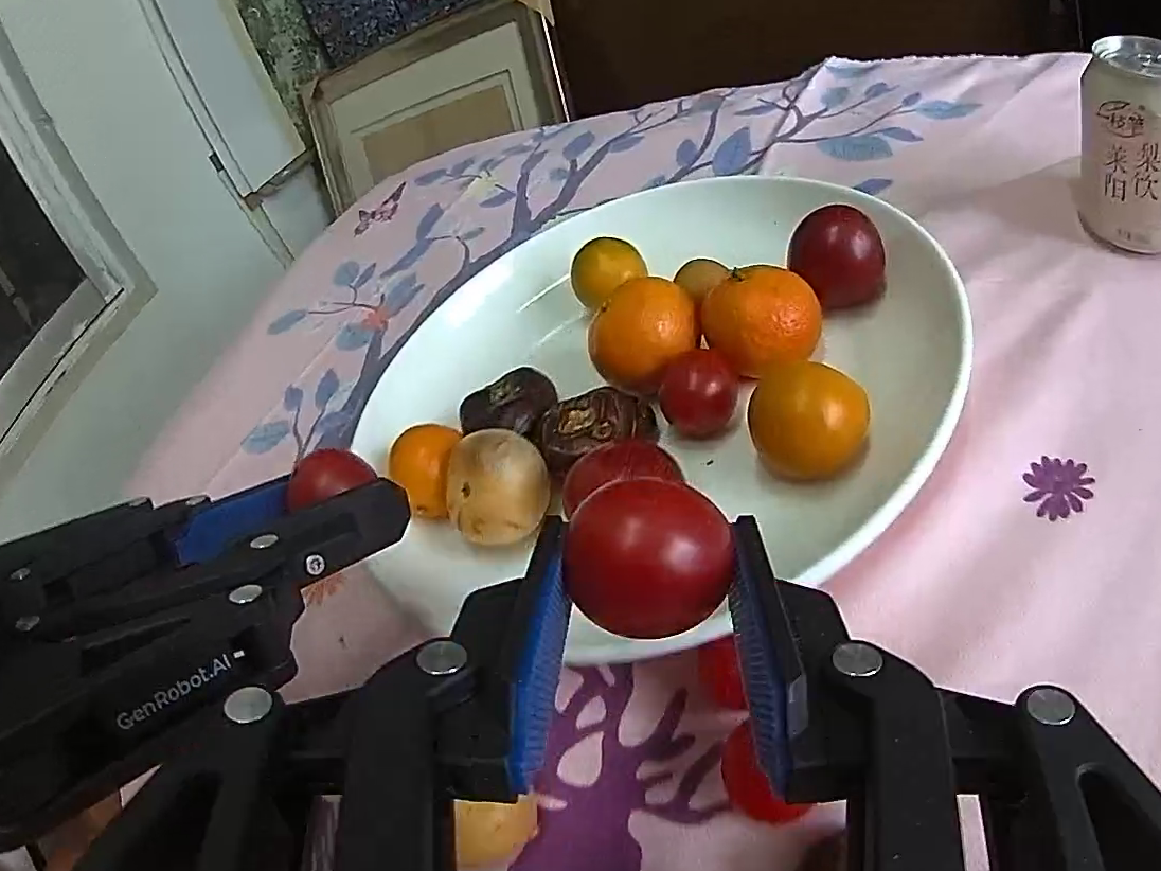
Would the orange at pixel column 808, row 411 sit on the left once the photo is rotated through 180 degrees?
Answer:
Yes
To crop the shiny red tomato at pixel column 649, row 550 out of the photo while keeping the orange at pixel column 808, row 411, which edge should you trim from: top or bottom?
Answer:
Bottom
